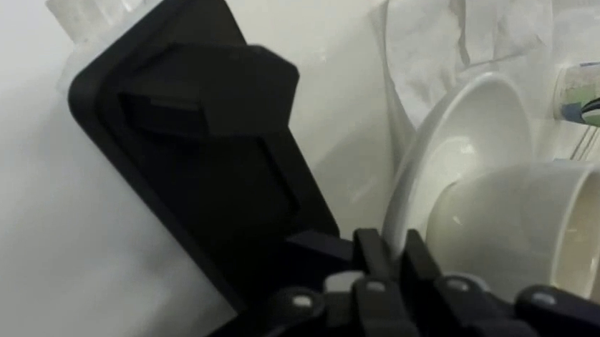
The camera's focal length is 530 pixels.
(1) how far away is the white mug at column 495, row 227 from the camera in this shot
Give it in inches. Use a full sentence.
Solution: Seen from the camera, the white mug at column 495, row 227 lies at a depth of 7.0 inches.
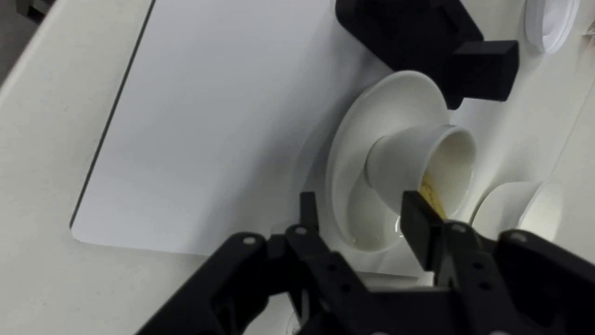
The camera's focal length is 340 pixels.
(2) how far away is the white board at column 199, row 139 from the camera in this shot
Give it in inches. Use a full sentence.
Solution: Seen from the camera, the white board at column 199, row 139 lies at a depth of 6.2 inches.
